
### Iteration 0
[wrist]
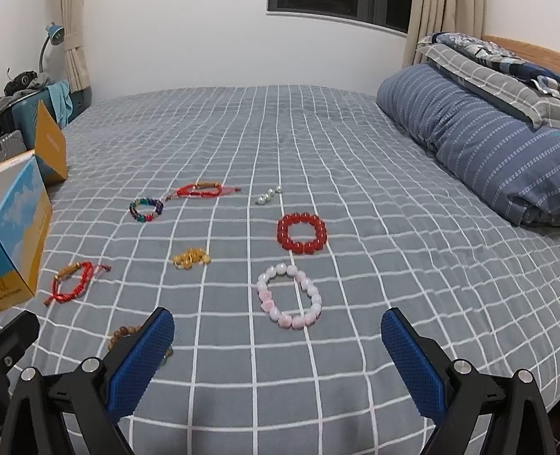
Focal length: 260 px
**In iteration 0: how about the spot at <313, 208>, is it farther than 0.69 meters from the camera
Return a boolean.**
False


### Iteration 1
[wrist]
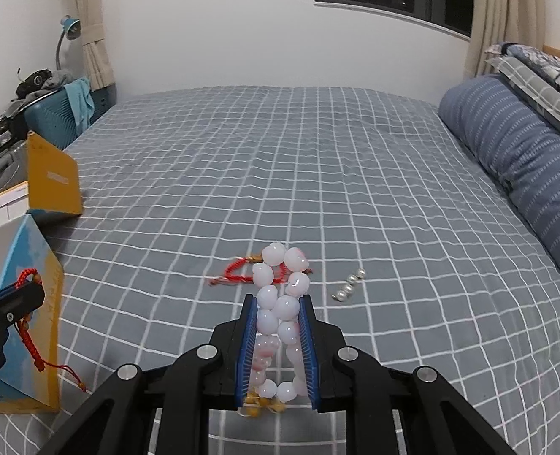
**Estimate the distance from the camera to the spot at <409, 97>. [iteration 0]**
0.732 meters

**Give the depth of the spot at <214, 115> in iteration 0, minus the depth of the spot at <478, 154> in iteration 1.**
0.253 meters


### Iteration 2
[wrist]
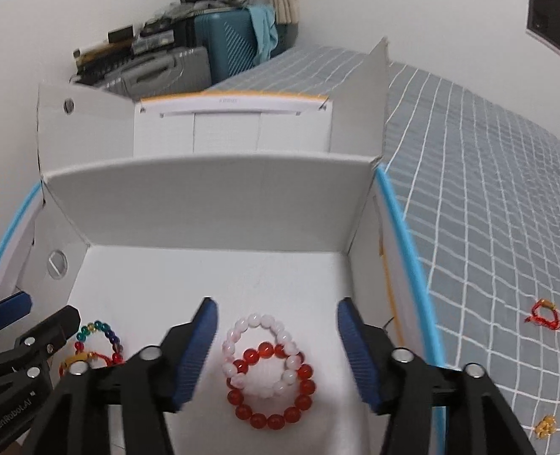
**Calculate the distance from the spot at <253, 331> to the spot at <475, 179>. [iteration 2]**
0.486 meters


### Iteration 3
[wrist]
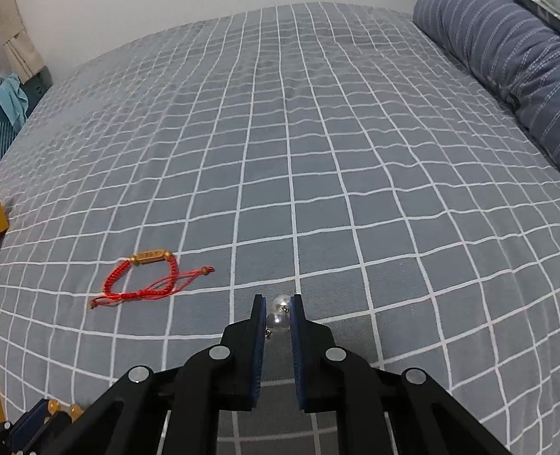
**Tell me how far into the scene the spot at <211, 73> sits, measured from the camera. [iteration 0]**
1.046 meters


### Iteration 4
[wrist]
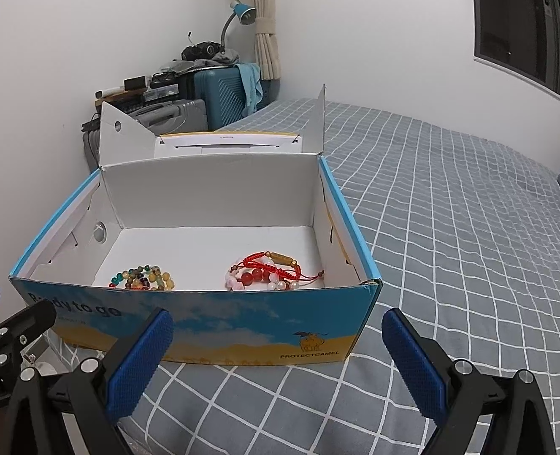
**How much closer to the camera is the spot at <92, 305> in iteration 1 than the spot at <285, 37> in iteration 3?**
0.275 meters

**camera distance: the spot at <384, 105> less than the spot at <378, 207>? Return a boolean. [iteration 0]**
False

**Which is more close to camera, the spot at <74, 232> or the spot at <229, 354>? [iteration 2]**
The spot at <229, 354>

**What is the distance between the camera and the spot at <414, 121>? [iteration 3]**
0.308 meters

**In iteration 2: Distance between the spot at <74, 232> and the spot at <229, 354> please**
0.234 meters

